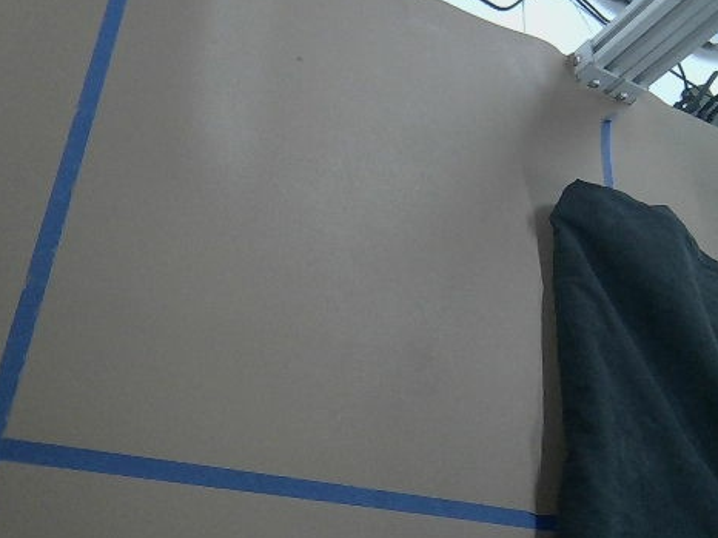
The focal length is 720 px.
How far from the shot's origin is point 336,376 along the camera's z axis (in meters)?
0.413

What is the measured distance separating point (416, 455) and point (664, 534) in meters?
0.184

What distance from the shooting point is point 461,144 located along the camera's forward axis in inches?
21.06

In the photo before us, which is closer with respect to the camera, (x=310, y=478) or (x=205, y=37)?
(x=310, y=478)

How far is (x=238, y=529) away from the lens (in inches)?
13.99

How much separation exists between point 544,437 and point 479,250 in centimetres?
13.3

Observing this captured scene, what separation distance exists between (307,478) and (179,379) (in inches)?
3.36

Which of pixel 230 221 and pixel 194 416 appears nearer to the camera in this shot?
pixel 194 416

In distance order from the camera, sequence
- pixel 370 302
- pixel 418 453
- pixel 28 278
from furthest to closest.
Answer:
1. pixel 370 302
2. pixel 418 453
3. pixel 28 278

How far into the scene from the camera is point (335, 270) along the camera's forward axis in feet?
1.446

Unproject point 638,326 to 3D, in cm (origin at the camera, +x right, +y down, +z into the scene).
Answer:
(20.6, 4.2, 52.2)

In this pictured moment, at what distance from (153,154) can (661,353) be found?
0.378 metres

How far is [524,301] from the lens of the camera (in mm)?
502

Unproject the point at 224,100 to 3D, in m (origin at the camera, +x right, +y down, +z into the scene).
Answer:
(-0.084, -0.105, 0.454)

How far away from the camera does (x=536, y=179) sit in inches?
21.94

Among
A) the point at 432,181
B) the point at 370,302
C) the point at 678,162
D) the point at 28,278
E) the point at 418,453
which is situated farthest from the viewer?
the point at 678,162

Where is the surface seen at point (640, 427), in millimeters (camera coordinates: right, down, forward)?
(191, 108, 481)

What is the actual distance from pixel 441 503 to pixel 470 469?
3.0 cm

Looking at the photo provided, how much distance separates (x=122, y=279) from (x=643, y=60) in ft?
1.512

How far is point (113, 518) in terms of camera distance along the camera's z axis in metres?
0.333

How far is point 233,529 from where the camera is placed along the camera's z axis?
1.163 ft

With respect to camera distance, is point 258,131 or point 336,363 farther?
point 258,131

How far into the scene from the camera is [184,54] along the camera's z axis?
1.492 feet
